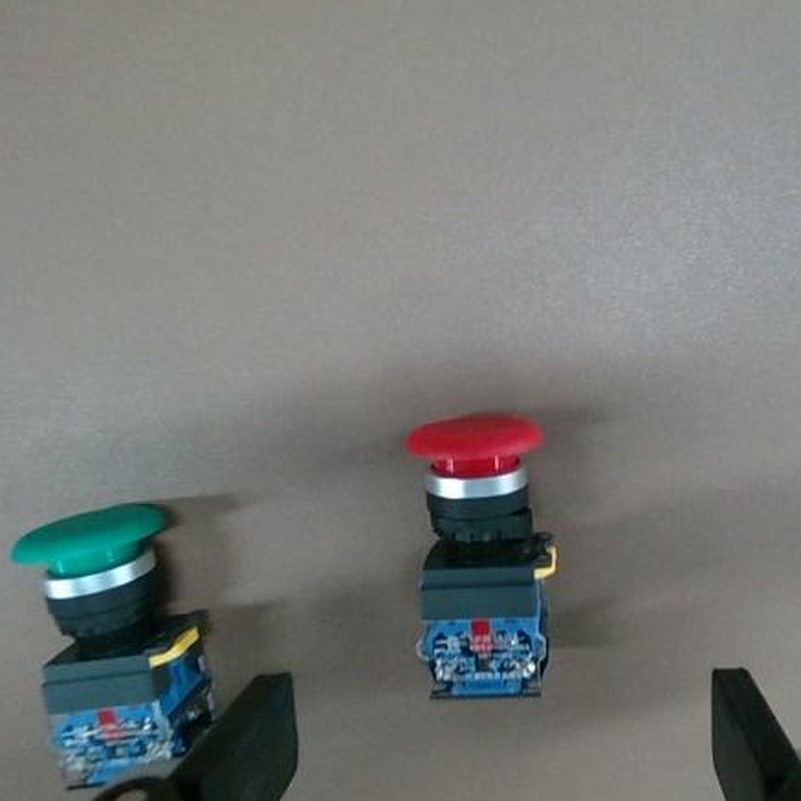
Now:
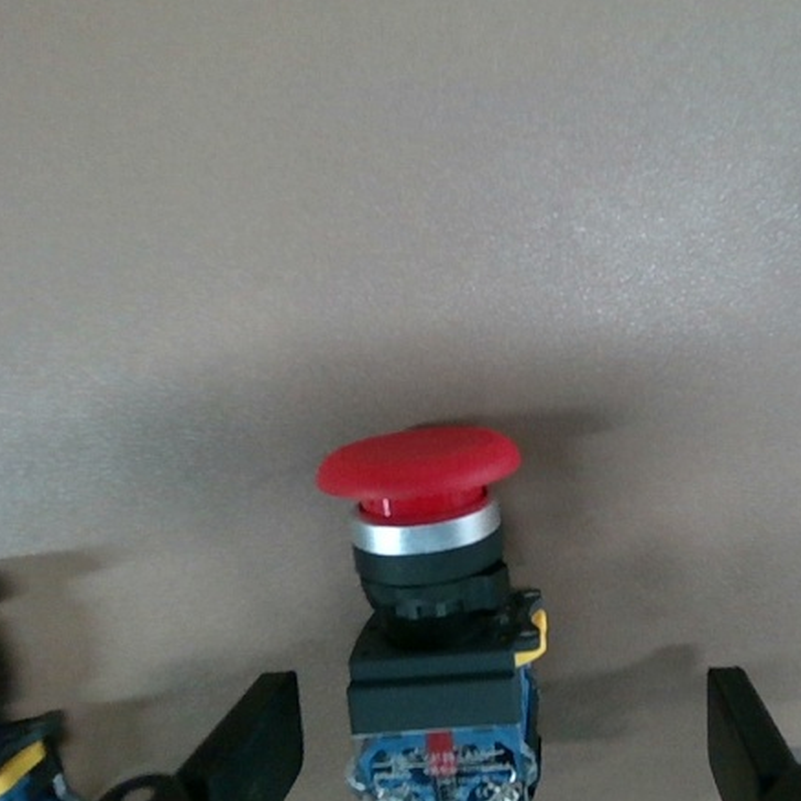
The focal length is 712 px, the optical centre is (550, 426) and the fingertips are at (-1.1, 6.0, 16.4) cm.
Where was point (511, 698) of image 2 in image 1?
[531, 599]
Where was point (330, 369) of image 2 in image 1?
[410, 372]
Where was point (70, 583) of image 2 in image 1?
[216, 518]
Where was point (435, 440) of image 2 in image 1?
[484, 423]
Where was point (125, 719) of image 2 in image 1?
[250, 618]
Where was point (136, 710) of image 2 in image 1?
[259, 612]
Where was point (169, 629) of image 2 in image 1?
[285, 553]
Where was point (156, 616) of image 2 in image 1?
[277, 544]
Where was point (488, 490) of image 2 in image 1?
[520, 458]
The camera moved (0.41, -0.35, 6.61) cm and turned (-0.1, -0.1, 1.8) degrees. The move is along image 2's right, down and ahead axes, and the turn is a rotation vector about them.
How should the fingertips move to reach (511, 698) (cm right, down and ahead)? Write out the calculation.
Same point in image 1: (531, 599)
Lens distortion: small
Corrected for the turn = (531, 599) rotated by (0.1, 0.1, -1.8) degrees = (538, 598)
Parallax in y = 598 - 698 = -100 px
Pixels from centre = 598 - 426 = 172 px
Depth = (focal length * move down - pixels from centre * move ahead) / parallax = (712 * (-0.35) - 172 * 6.61) / (-100) = (-249.2 - 1136.92) / (-100) = -1386.12 / (-100) = 13.9 cm
Right of the camera = (x - centre x) * depth / focal length = (511 - 550) * 13.9 / 712 = -0.8 cm
Down from the camera = (y - centre y) * depth / focal length = (698 - 426) * 13.9 / 712 = 5.3 cm
Offset = (right, down, depth) - fingertips = (-0.8, 5.3, 13.9) - (-1.1, 6.0, 16.4) = (0.3, -0.7, -2.5) cm
Would the fingertips close on that exact spot? yes
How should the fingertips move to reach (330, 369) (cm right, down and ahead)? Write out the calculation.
Same point in image 1: (410, 372)
Lens distortion: small
Corrected for the turn = (410, 372) rotated by (0.1, 0.1, -1.8) degrees = (410, 375)
Parallax in x = 410 - 330 = 80 px
Pixels from centre = 410 - 550 = -140 px
Depth = (focal length * move right - pixels from centre * move ahead) / parallax = (712 * 0.41 - (-140) * 6.61) / 80 = (291.92 - (-925.4)) / 80 = 1217.32 / 80 = 15.2 cm
Right of the camera = (x - centre x) * depth / focal length = (330 - 550) * 15.2 / 712 = -4.7 cm
Down from the camera = (y - centre y) * depth / focal length = (369 - 426) * 15.2 / 712 = -1.2 cm
Offset = (right, down, depth) - fingertips = (-4.7, -1.2, 15.2) - (-1.1, 6.0, 16.4) = (-3.6, -7.2, -1.2) cm
Would the fingertips close on that exact spot? no
